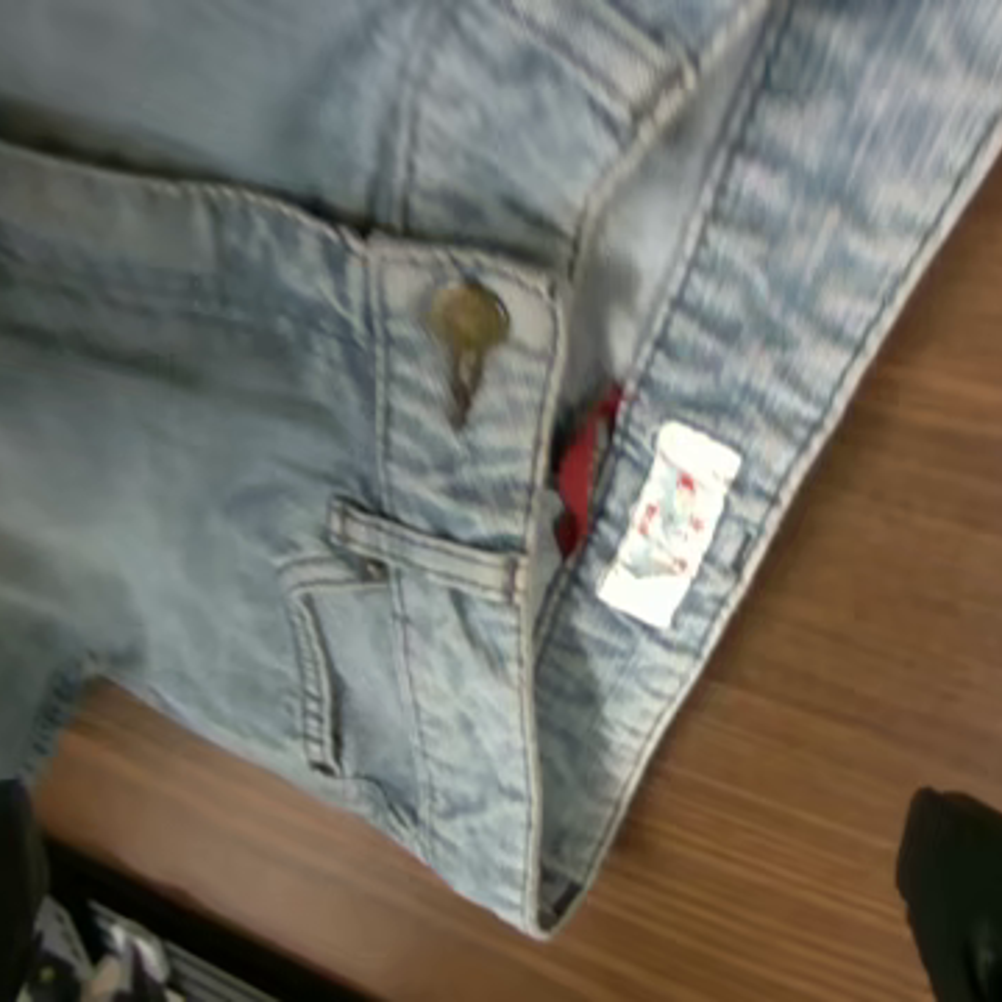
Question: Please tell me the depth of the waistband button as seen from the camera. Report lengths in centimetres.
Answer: 18.9 cm

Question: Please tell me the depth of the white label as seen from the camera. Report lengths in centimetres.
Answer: 20.1 cm

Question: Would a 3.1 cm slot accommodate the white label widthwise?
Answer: yes

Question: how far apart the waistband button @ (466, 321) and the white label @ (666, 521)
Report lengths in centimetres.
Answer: 6.2 cm

